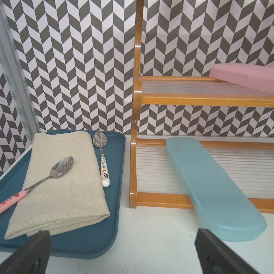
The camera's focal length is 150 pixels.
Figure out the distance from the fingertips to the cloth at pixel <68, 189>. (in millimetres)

203 millimeters

